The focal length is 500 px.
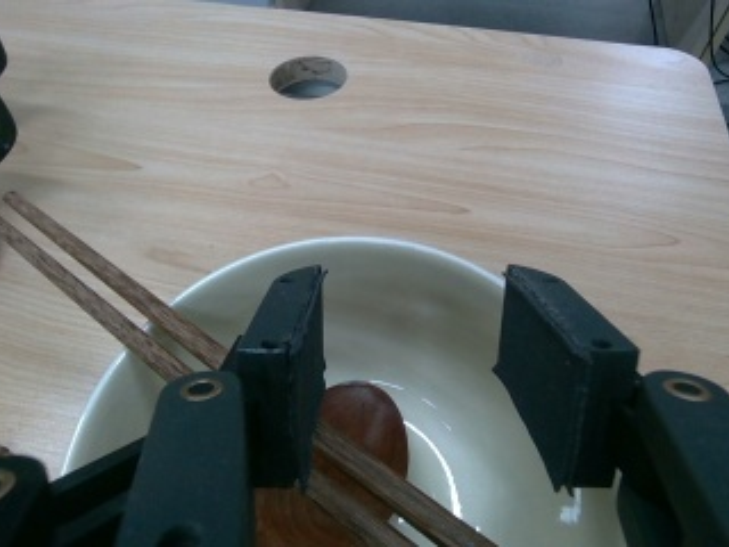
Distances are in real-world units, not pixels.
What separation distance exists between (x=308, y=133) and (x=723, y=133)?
9.17 inches

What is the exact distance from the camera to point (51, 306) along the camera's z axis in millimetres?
215

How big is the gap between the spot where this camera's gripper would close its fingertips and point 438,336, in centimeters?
4.3

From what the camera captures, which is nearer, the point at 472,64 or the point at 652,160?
the point at 652,160

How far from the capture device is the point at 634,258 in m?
0.221

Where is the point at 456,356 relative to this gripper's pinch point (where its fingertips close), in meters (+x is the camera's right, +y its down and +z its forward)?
(0.018, 0.019, 0.039)

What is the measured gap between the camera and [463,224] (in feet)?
0.774

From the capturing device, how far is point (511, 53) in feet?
1.072

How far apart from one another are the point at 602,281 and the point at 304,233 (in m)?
0.136

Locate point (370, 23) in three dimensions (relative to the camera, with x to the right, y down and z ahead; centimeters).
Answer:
(0.4, -18.0, 35.6)

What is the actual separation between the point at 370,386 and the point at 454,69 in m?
0.233

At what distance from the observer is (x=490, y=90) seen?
30.2 cm

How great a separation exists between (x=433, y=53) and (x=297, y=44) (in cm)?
9.4

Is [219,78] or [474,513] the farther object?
[219,78]

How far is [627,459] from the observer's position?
71 millimetres

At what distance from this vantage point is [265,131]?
28.5cm

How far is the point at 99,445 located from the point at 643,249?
0.735ft

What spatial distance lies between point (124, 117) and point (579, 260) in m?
0.267

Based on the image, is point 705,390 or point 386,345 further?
point 386,345

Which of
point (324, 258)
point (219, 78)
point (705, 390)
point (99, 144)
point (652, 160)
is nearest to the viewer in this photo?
point (705, 390)

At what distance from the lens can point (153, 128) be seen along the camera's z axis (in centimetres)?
28.9

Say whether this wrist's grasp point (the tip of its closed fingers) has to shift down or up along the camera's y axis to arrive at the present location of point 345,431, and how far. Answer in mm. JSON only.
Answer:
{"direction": "down", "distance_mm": 43}

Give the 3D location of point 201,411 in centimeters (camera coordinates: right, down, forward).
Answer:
(-2.1, 1.8, 6.5)

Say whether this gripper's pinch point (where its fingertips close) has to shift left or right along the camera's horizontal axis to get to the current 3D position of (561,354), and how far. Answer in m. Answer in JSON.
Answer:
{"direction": "right", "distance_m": 0.021}

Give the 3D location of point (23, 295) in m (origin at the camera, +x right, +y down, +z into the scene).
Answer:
(-0.151, 0.010, 0.220)

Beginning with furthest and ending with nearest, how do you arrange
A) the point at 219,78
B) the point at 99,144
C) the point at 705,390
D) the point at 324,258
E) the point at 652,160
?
1. the point at 219,78
2. the point at 99,144
3. the point at 652,160
4. the point at 324,258
5. the point at 705,390

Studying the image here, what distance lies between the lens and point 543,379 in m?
0.083
